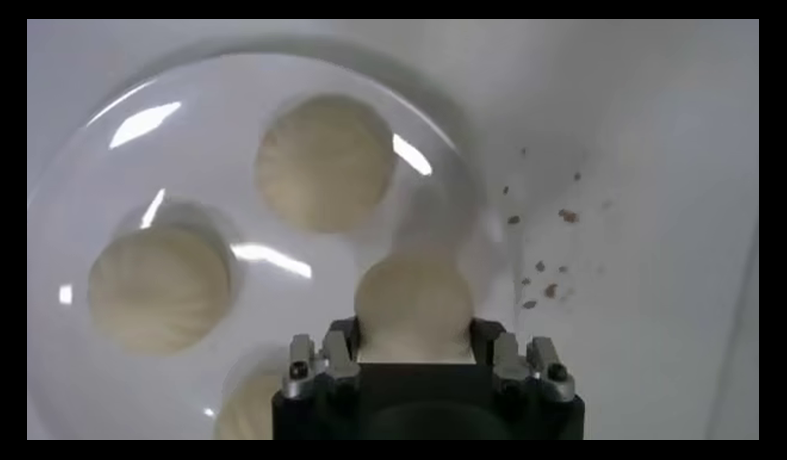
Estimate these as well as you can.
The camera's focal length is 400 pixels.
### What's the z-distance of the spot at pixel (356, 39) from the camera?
approximately 0.270 metres

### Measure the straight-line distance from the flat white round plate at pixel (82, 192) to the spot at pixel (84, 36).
approximately 0.102 metres

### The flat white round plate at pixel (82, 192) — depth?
approximately 0.244 metres

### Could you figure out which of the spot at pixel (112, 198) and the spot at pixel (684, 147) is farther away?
the spot at pixel (684, 147)

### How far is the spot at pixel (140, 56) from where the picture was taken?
approximately 0.260 metres

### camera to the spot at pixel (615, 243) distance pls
approximately 0.300 metres

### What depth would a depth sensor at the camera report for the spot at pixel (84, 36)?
approximately 0.257 metres

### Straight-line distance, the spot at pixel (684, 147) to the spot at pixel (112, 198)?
approximately 0.405 metres

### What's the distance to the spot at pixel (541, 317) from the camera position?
approximately 0.300 metres

